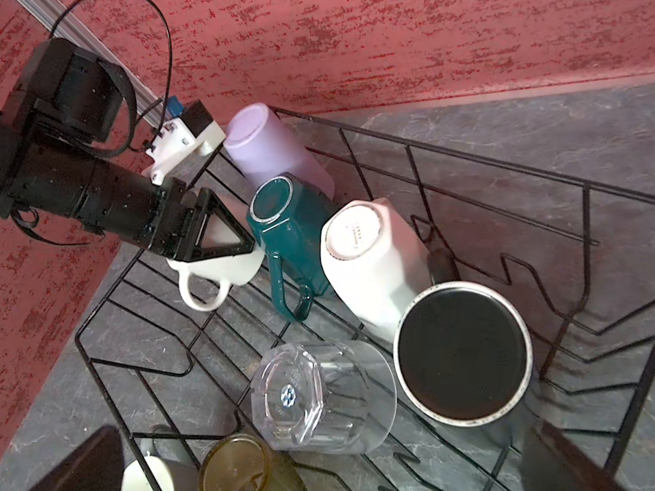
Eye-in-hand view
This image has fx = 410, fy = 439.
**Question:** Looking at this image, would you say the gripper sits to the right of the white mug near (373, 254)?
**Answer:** No.

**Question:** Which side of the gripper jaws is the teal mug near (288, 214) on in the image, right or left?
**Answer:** left

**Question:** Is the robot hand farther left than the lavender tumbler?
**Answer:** No.

